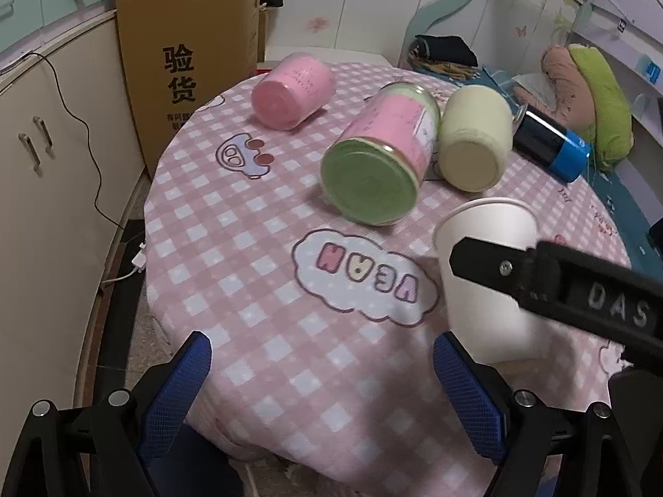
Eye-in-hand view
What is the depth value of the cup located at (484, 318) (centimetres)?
13.5

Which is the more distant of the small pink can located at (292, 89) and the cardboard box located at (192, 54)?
cardboard box

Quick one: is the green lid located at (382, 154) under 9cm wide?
Yes.

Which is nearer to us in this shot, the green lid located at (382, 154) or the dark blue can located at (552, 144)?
green lid

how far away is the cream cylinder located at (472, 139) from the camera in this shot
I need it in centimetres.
21.7

